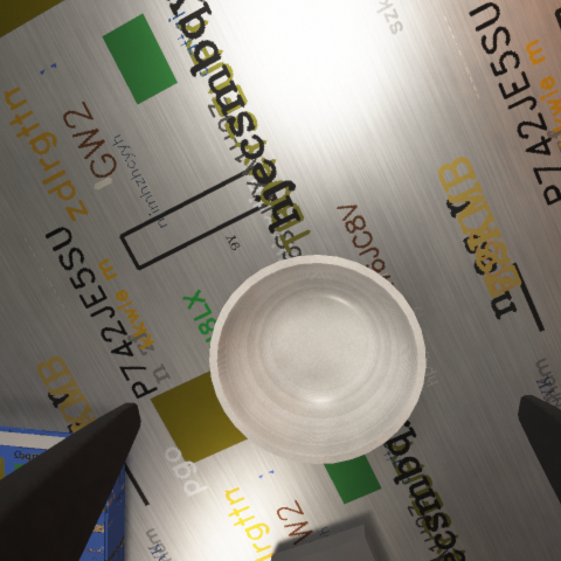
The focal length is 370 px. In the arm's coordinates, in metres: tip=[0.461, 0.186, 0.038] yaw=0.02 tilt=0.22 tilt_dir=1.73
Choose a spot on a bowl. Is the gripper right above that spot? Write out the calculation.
Bowl: at (317, 359)
Where the gripper would land: (332, 339)
Gap right in the image ≈ -0.007 m
Gap up in the image ≈ -0.009 m
Image right, in the arm's axes = (cos(yaw), sin(yaw)) = (cos(0.02), sin(0.02)) = (1.000, 0.020)
Image up, in the arm's axes = (-sin(yaw), cos(yaw)) = (-0.020, 1.000)
Move = gap right · image right + gap up · image up = -0.007 · (1.000, 0.020) + (-0.009) · (-0.020, 1.000) = (-0.007, -0.009) m
New position = tip + move = (0.461, 0.186) + (-0.007, -0.009) = (0.454, 0.177) m
Length of the move = √((-0.007)² + (-0.009)²) = 0.011 m
Lined up (within 0.02 m)? 0.011 < 0.02, so yes
